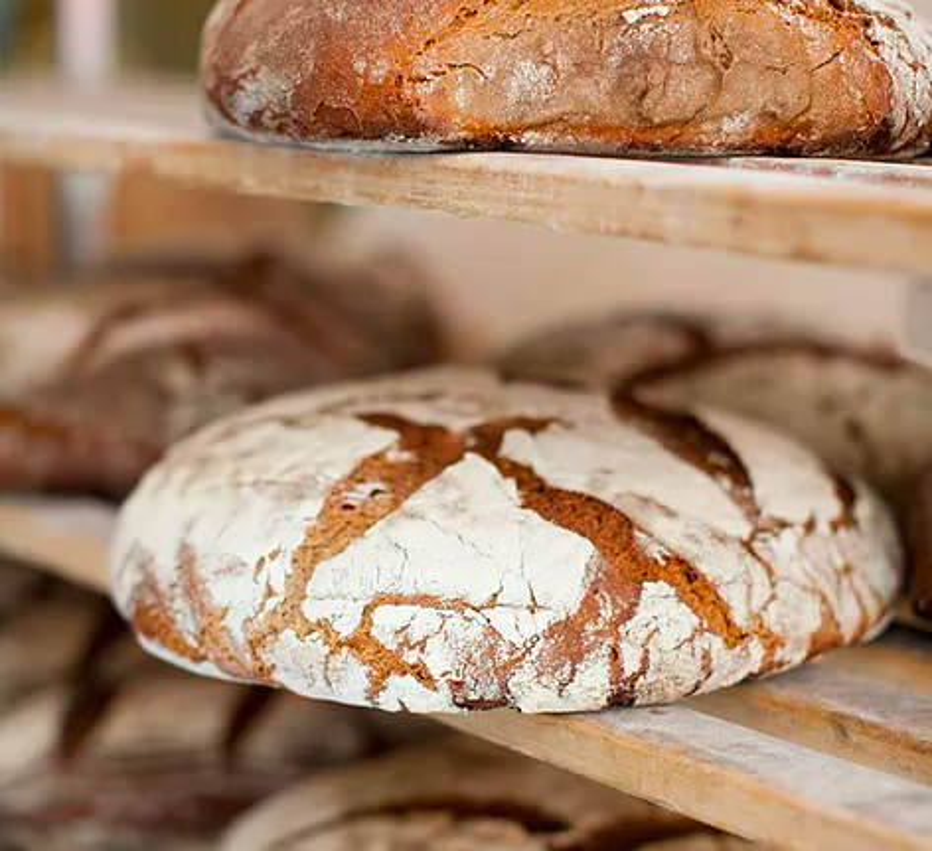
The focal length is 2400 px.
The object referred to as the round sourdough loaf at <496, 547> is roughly 28 centimeters long.
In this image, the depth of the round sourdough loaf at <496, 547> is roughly 83 centimeters.
